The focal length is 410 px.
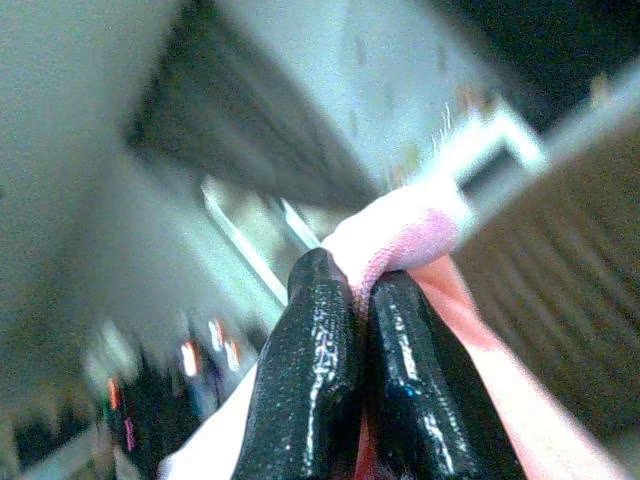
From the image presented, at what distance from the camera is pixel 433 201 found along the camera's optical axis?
0.091m

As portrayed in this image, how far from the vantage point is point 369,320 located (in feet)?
0.244

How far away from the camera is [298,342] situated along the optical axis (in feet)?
0.207

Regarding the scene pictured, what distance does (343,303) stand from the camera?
0.068 meters

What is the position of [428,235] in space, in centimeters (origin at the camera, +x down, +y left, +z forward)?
(-0.1, -2.4, 8.7)

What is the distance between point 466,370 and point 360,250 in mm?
32

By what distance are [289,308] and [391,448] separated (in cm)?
2.8

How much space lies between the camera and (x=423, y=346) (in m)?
0.063

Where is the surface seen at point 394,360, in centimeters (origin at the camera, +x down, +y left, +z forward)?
(1.9, -1.2, 6.4)

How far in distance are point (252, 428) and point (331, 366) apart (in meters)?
0.014

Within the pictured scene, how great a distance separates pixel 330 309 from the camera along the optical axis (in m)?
0.067

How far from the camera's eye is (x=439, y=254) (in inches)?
3.64

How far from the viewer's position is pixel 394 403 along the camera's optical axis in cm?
6.2

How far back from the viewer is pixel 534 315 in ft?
1.823

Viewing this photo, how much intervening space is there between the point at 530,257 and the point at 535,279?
0.032m

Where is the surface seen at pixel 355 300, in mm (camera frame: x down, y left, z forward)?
(12, -7, 77)

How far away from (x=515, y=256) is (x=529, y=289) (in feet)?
0.169
